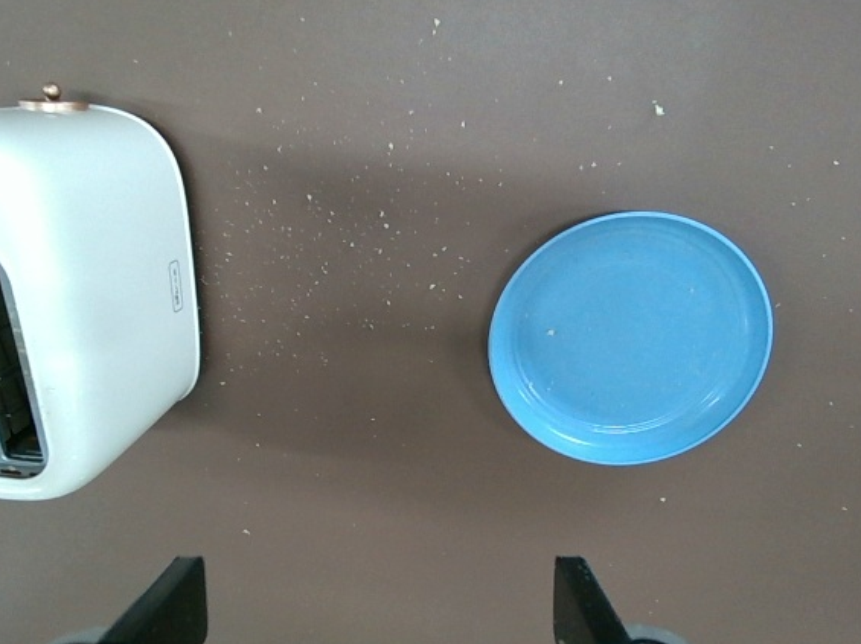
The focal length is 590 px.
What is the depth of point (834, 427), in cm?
45.9
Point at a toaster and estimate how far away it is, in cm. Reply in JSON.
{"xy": [60, 264], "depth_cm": 30.5}
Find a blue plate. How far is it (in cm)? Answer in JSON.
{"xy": [633, 328], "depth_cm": 43.6}
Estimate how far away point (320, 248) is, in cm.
44.4
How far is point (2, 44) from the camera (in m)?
0.408
